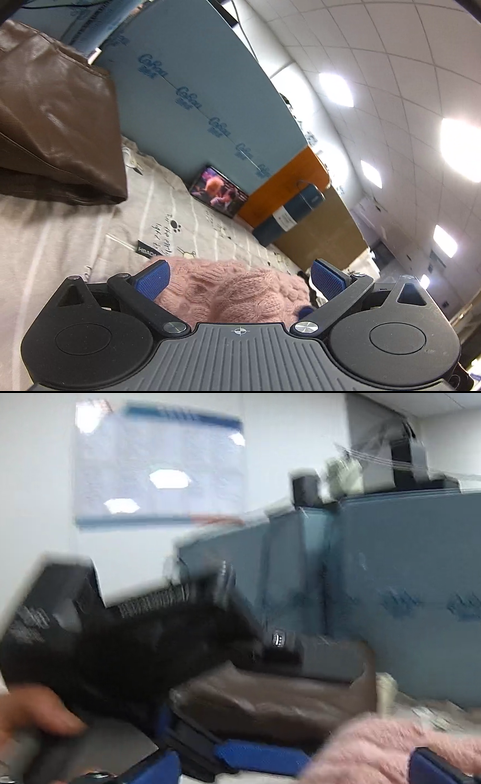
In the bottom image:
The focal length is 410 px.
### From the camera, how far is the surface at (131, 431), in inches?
The z-distance from the camera to the surface at (131, 431) is 92.6 in.

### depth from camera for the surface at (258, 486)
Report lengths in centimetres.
Looking through the camera, the surface at (258, 486) is about 287.8 cm away.

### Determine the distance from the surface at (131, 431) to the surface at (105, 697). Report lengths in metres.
The vector from the surface at (131, 431) to the surface at (105, 697) has a length of 2.474 m.

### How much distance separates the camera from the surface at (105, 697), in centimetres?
Relative to the camera, the surface at (105, 697) sits at a depth of 19.2 cm.

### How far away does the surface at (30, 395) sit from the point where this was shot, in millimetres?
In camera coordinates, the surface at (30, 395) has a depth of 1981 mm.

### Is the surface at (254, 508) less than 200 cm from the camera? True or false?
false

